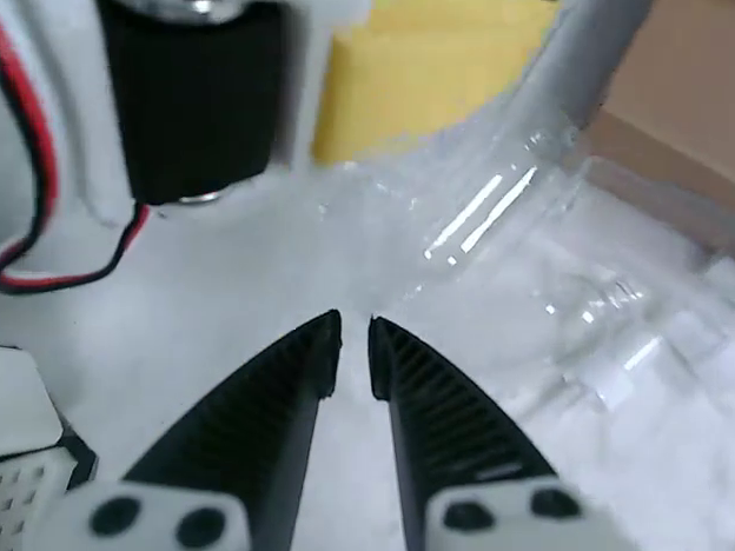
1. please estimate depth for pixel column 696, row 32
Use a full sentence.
The camera is separated from pixel column 696, row 32 by 28.6 cm.
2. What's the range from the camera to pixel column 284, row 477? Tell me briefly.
The depth of pixel column 284, row 477 is 9.3 cm.
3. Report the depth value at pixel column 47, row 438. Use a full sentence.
Measured from the camera, pixel column 47, row 438 is 24.5 cm away.
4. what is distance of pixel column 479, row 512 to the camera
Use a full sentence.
The camera's distance to pixel column 479, row 512 comes out to 7.7 cm.
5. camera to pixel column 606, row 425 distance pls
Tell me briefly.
Pixel column 606, row 425 is at a depth of 23.9 cm.
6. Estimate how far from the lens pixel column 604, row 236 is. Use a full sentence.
The range from the camera to pixel column 604, row 236 is 26.4 cm.
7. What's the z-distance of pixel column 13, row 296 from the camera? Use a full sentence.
From the look of it, pixel column 13, row 296 is 26.7 cm from the camera.
